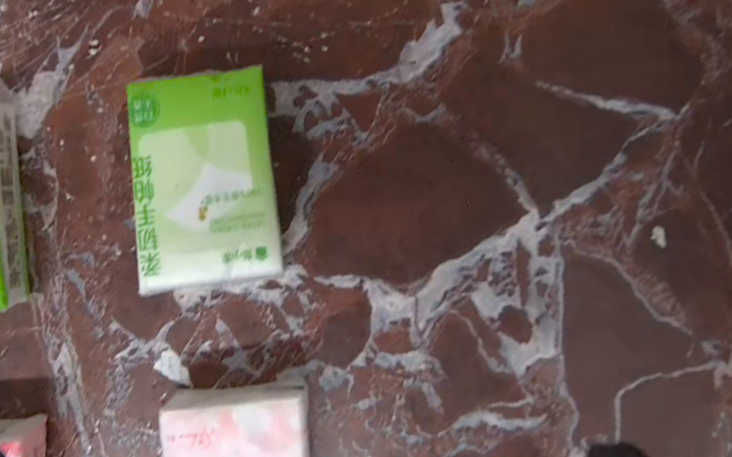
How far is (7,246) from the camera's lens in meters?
0.225

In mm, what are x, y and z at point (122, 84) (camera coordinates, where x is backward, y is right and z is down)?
(-245, -103, -57)

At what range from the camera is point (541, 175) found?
263mm

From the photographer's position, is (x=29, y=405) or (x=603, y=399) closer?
(x=29, y=405)

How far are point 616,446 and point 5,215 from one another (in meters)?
0.215

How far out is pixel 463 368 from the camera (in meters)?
0.262

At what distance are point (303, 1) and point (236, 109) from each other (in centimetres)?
6.1

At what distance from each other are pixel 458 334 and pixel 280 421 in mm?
78

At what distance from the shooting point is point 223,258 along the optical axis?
0.222m

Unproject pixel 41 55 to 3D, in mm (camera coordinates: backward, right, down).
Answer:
(-241, -138, -68)

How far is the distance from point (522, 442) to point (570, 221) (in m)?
0.082

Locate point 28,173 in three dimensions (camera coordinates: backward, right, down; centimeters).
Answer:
(-24.2, -14.0, -2.1)

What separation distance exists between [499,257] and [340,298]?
0.216 feet

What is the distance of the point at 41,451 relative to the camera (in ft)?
0.788

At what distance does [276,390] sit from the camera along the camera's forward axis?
0.767 ft

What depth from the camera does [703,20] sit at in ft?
0.880

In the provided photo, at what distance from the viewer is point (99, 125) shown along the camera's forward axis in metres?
0.245

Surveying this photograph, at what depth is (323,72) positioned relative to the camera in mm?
253

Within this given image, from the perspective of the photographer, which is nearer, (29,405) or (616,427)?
(29,405)

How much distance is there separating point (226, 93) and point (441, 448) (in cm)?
15.2
